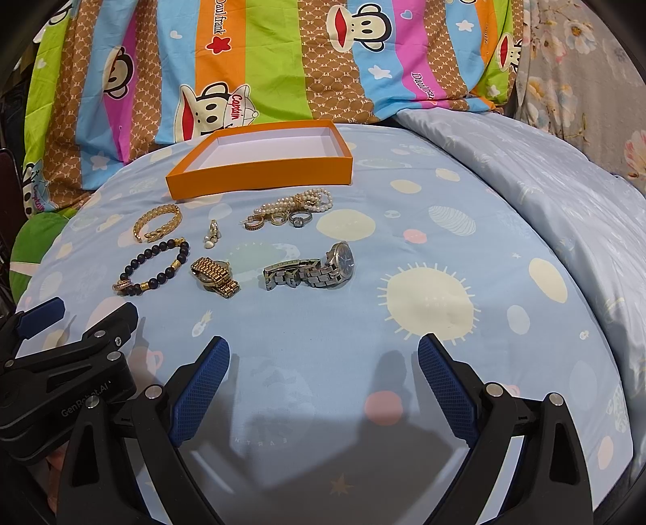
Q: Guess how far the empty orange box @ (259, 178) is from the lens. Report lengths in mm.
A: About 241 mm.
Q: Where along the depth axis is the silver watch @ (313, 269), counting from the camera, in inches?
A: About 6.3 in.
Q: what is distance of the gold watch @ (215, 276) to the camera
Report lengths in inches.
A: About 6.0 in.
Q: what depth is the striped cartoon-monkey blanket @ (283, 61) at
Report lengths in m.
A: About 0.456 m.
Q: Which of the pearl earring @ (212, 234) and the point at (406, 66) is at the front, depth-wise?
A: The pearl earring @ (212, 234).
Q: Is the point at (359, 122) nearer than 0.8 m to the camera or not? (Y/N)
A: Y.
